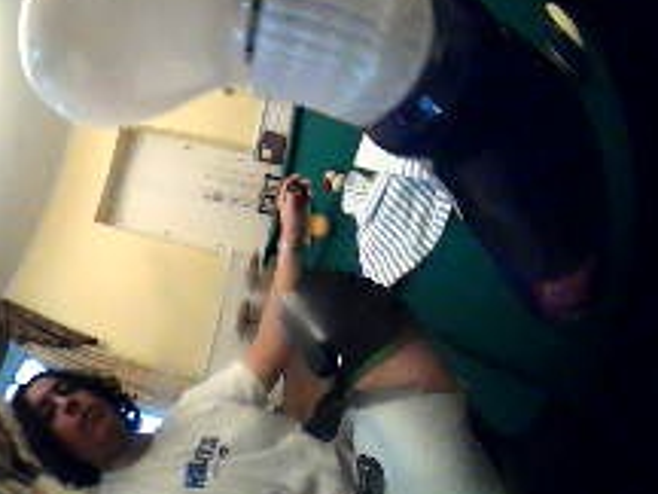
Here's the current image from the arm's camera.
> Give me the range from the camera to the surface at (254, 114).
110 inches
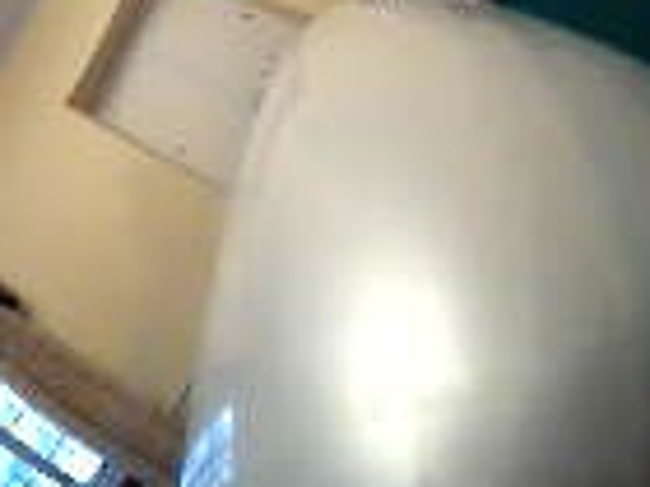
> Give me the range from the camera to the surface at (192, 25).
100 inches
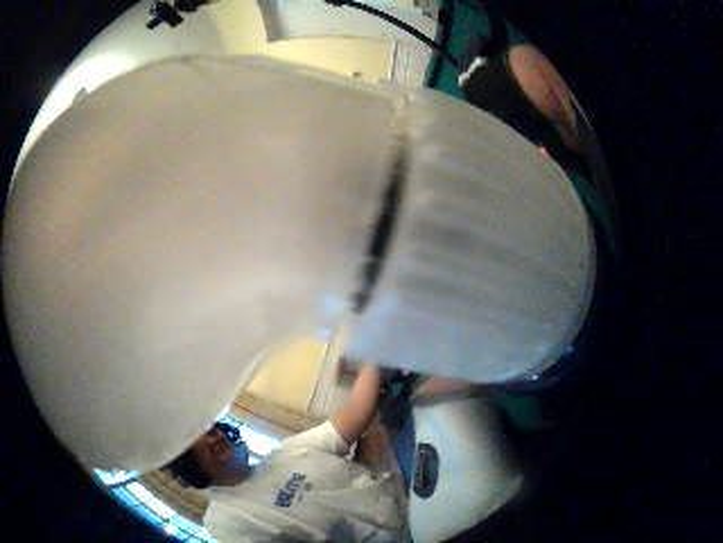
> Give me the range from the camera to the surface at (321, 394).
87 inches
